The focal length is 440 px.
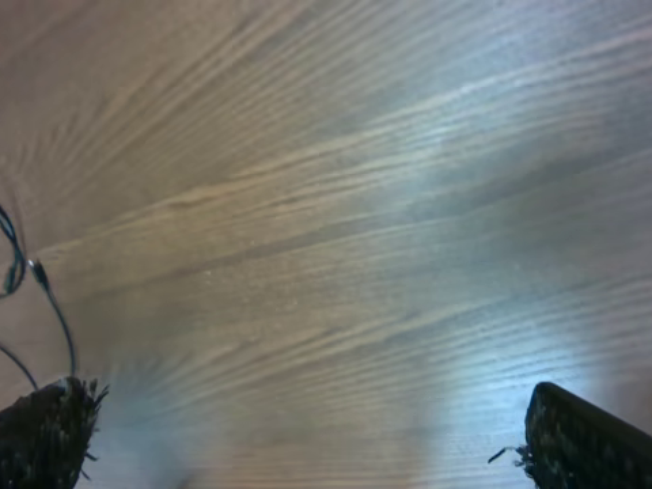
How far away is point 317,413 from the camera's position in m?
0.441

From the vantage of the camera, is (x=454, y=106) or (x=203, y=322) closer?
(x=454, y=106)

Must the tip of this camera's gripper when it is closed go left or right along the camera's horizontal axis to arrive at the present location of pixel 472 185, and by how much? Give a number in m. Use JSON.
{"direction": "right", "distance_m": 0.113}

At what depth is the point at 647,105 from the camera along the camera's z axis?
0.287 metres

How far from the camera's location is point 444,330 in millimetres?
373

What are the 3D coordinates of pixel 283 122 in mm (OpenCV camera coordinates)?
(-37, -105, 381)

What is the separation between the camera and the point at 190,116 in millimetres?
412

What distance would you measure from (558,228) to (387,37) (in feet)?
0.626

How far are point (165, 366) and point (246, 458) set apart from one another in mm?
139

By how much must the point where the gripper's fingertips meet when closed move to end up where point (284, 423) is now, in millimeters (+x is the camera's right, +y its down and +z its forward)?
(-41, 152, 364)

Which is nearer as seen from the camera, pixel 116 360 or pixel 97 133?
pixel 97 133

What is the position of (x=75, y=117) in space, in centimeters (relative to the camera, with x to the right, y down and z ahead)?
(-27.0, -13.7, 46.5)

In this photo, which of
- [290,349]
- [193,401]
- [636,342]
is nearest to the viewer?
[636,342]

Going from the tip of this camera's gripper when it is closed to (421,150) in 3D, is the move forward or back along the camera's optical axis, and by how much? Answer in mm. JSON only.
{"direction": "forward", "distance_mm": 250}

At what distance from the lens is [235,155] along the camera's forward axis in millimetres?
405

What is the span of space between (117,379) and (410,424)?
361mm

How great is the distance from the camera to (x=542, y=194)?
0.322 metres

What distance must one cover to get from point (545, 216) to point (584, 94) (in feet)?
0.282

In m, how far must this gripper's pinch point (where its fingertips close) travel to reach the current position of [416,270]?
0.285

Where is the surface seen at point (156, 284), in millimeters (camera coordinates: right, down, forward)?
(-185, 44, 478)

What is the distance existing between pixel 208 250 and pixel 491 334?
10.75 inches

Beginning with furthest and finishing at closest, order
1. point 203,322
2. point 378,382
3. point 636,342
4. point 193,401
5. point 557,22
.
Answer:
point 193,401 → point 203,322 → point 378,382 → point 636,342 → point 557,22

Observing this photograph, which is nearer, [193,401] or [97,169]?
[97,169]

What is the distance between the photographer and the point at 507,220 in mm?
334

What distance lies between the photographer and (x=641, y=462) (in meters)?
0.064

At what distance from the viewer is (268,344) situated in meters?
0.442
